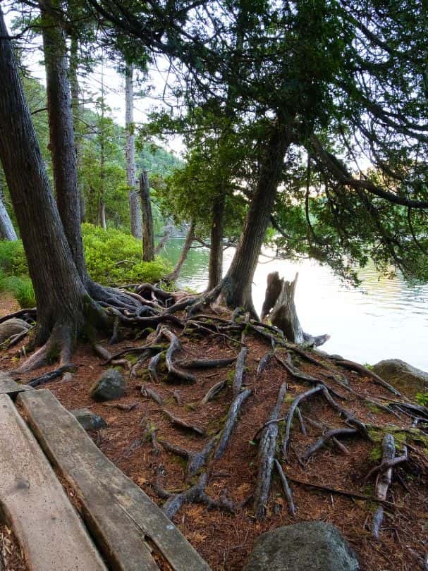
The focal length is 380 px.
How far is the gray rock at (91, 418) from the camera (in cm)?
368.2
